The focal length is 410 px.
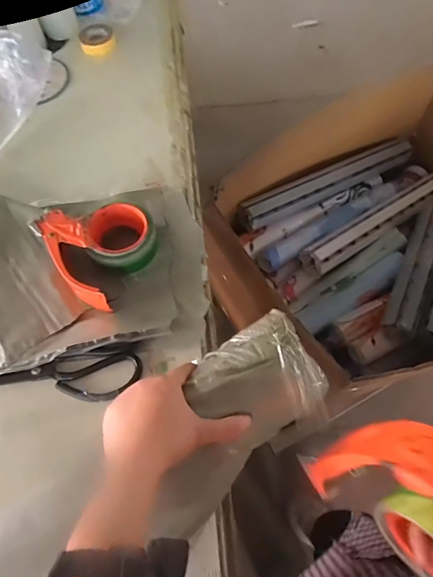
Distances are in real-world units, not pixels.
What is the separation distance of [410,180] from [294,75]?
124.7 centimetres

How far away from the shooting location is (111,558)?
0.934 feet

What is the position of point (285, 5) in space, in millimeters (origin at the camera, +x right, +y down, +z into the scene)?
(369, -1526, 2214)

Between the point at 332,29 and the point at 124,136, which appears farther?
the point at 332,29

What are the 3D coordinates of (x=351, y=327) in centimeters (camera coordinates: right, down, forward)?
(34.5, 10.0, 105.6)

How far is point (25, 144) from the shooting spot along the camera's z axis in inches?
27.09

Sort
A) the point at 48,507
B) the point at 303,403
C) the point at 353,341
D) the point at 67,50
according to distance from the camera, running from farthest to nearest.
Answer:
1. the point at 353,341
2. the point at 67,50
3. the point at 303,403
4. the point at 48,507

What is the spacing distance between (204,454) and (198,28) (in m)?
2.60

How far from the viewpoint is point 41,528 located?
0.36 metres

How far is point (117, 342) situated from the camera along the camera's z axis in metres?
0.50

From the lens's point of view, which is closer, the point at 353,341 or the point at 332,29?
the point at 353,341

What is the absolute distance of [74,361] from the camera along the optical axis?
0.51m

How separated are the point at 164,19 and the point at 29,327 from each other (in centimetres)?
66.1

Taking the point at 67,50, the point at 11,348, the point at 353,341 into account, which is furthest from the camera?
the point at 353,341

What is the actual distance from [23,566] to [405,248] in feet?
3.54

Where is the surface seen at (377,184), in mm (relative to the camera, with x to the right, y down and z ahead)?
(498, -321, 1276)

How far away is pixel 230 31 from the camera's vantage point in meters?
2.36

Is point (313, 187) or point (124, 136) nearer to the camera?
point (124, 136)

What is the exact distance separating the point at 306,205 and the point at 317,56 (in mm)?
1425

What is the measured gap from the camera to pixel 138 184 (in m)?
0.65

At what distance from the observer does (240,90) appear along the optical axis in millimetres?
2429

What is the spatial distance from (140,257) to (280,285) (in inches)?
25.07

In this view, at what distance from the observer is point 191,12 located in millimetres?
2354
